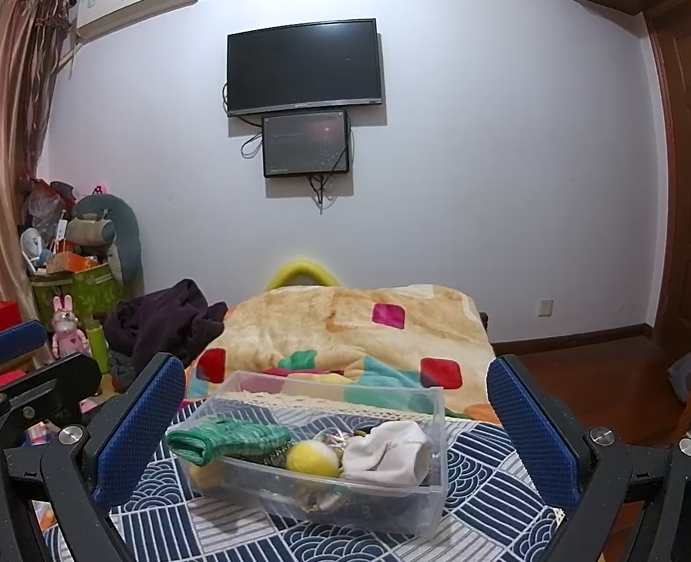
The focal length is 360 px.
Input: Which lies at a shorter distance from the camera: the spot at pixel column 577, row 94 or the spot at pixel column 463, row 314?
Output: The spot at pixel column 463, row 314.
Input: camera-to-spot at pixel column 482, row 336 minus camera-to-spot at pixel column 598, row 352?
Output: Around -3 feet.
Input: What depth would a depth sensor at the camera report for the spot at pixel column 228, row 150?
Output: Around 5 feet.
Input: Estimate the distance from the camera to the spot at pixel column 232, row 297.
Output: Around 6 feet.
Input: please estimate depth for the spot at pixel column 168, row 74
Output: Around 5 feet.
